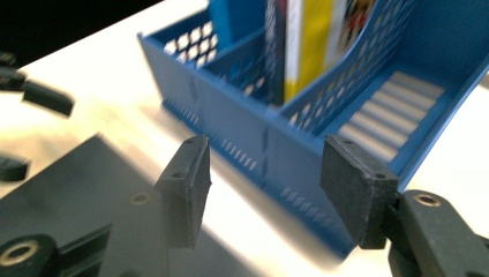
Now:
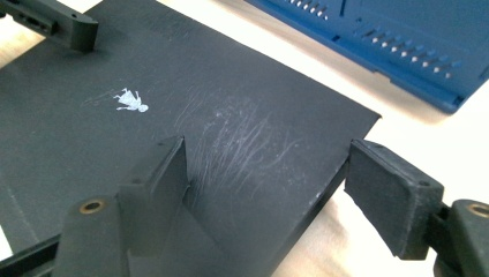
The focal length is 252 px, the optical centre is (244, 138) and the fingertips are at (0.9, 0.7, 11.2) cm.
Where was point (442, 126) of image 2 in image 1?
[336, 274]
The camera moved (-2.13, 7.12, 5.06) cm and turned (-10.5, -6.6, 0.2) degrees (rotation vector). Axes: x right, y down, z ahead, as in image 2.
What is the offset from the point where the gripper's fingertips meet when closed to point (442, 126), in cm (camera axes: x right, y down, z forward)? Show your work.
Match in image 1: (336, 274)
Lens distortion: small
With the camera's turn undone = (336, 274) rotated by (10.5, 6.6, -0.2) degrees = (362, 224)
Parallax in y = 224 − 126 = 98 px
Pixels from centre = 224 − 138 = 86 px
Depth = (focal length × move down − pixels from centre × move ahead) / parallax = (252 × 7.12 − 86 × 5.06) / 98 = (1794.24 − 435.16) / 98 = 1359.08 / 98 = 13.9 cm
Right of the camera ≈ 11.1 cm
Down from the camera ≈ -0.7 cm
From the fingertips = (right, down, depth) − fingertips = (11.1, -0.7, 13.9) − (0.9, 0.7, 11.2) = (10.2, -1.4, 2.7) cm
Would closing now pinch that exact spot? no
